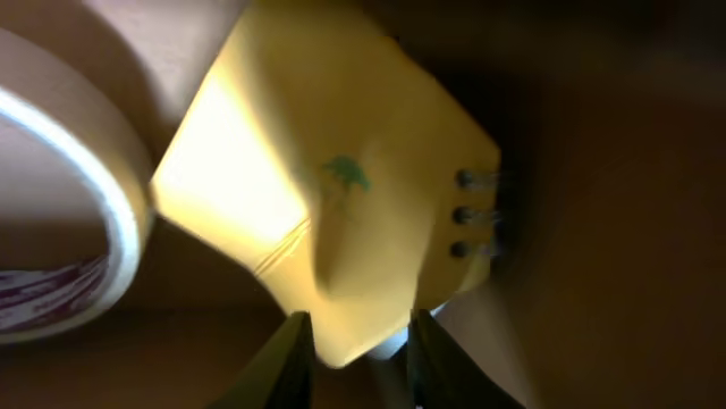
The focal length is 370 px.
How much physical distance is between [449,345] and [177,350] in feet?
0.408

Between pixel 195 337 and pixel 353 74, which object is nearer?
pixel 353 74

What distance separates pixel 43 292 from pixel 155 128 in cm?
7.9

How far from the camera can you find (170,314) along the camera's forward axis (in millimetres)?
161

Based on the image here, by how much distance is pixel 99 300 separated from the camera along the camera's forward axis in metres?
0.127

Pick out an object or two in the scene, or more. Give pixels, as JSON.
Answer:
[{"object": "flat yellow packet", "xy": [329, 194]}]

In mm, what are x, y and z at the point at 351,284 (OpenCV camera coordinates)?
(-2, 23, 106)

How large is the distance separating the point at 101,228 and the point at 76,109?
0.162 ft

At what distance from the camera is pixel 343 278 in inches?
4.16

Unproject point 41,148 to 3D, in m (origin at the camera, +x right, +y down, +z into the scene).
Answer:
(-0.091, -0.016, 0.104)

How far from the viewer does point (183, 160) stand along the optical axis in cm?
10.3

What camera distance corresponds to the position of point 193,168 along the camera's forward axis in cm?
10.4

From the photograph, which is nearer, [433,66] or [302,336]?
[302,336]

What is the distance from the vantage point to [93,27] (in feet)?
0.299

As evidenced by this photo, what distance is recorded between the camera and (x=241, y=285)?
0.158 meters

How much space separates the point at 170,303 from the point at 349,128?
118mm

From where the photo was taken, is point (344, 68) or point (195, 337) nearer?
point (344, 68)

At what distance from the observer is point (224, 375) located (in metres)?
0.144
